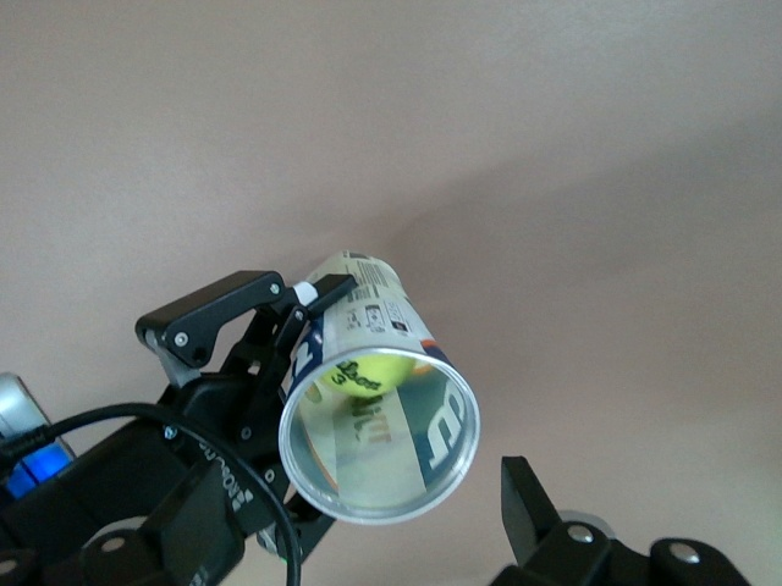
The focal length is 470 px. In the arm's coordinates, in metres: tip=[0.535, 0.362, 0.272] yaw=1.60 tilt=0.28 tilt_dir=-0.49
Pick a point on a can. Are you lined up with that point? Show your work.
Can: at (373, 460)
Going straight down, the gripper lands at: (388, 374)
Offset right in the picture ≈ -0.002 m
Offset up in the picture ≈ -0.019 m
Picture right, in the arm's axes = (cos(yaw), sin(yaw)) = (cos(1.60), sin(1.60)) = (-0.029, 1.000)
Picture up, in the arm's axes = (-sin(yaw), cos(yaw)) = (-1.000, -0.029)
Move = offset right × picture right + offset up × picture up = -0.002 × (-0.029, 1.000) + (-0.019) × (-1.000, -0.029) = (0.019, -0.001) m
Goal = tip + move = (0.535, 0.362) + (0.019, -0.001) = (0.554, 0.361) m
Distance to move = √(0.019² + (-0.001)²) = 0.019 m
Lined up (within 0.02 m)? 0.019 < 0.02, so yes
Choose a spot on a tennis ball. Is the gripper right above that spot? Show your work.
Tennis ball: at (370, 375)
Going straight down, the gripper lands at: (388, 374)
Offset right in the picture ≈ -0.008 m
Offset up in the picture ≈ -0.001 m
Picture right, in the arm's axes = (cos(yaw), sin(yaw)) = (cos(1.60), sin(1.60)) = (-0.029, 1.000)
Picture up, in the arm's axes = (-sin(yaw), cos(yaw)) = (-1.000, -0.029)
Move = offset right × picture right + offset up × picture up = -0.008 × (-0.029, 1.000) + (-0.001) × (-1.000, -0.029) = (0.001, -0.008) m
Goal = tip + move = (0.535, 0.362) + (0.001, -0.008) = (0.536, 0.354) m
Distance to move = √(0.001² + (-0.008)²) = 0.008 m
Lined up (within 0.02 m)? 0.008 < 0.02, so yes
